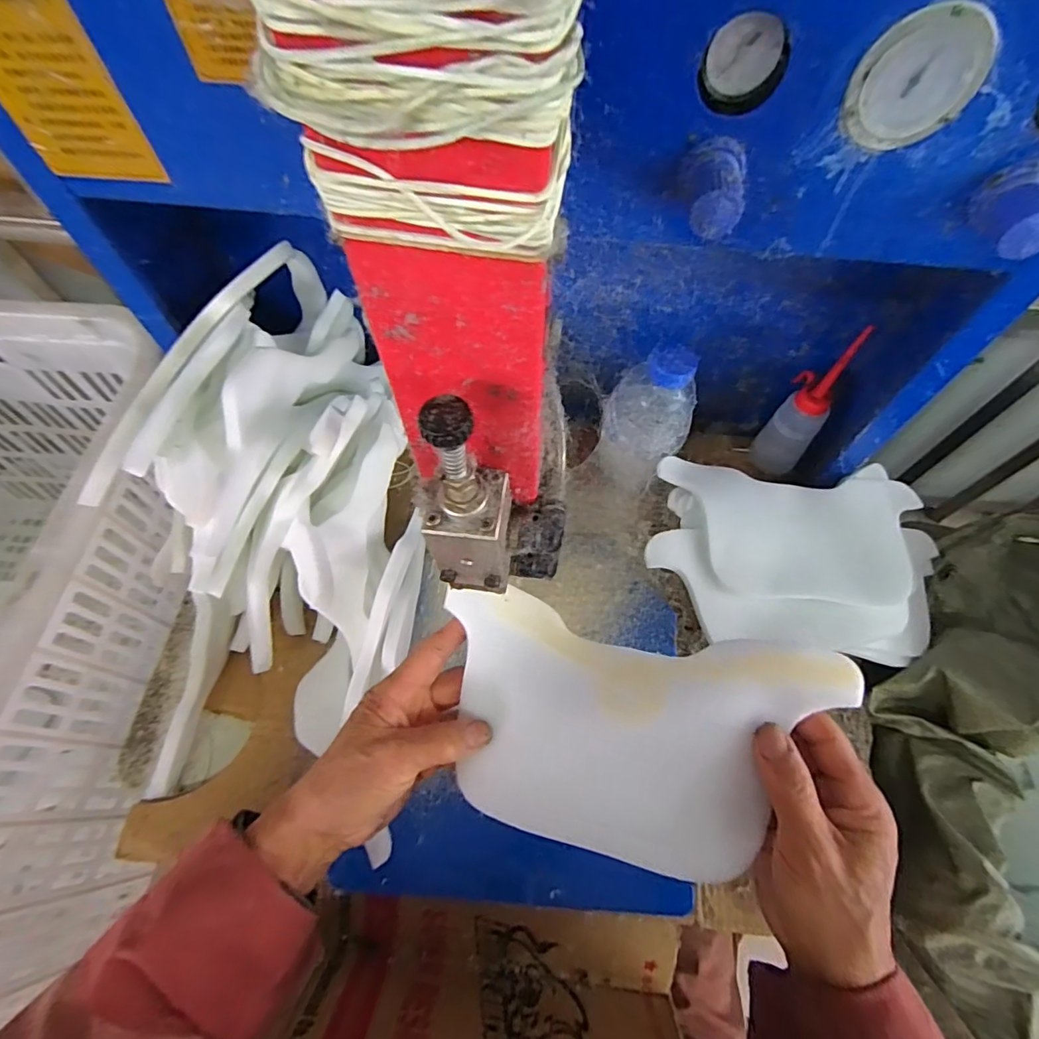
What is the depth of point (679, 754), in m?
0.31
